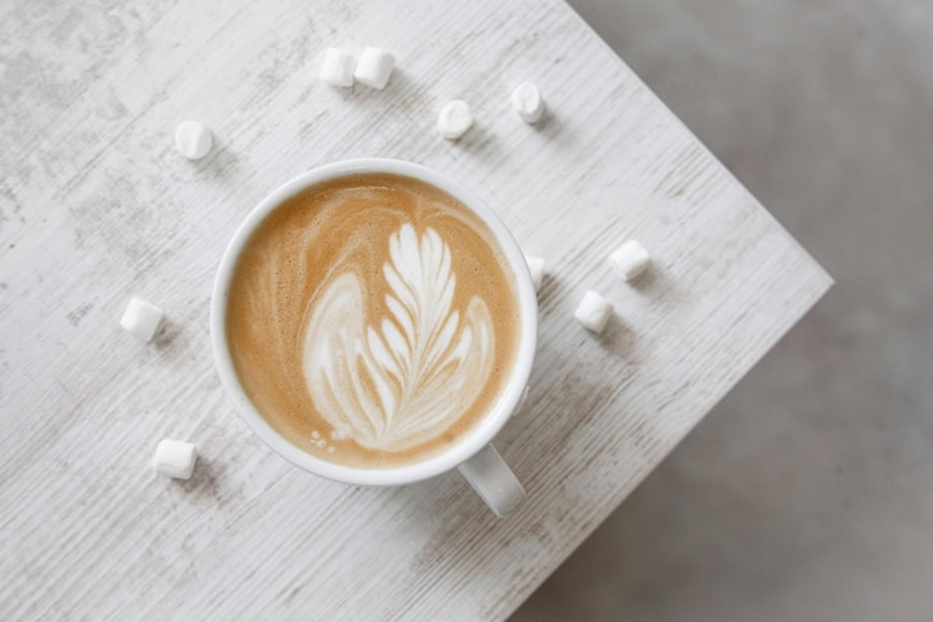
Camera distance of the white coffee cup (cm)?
42.8
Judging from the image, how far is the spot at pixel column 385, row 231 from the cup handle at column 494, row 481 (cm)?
8.5
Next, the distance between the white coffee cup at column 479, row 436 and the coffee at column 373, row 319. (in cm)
4.9
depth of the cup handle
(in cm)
42.9
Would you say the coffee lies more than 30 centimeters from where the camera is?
yes
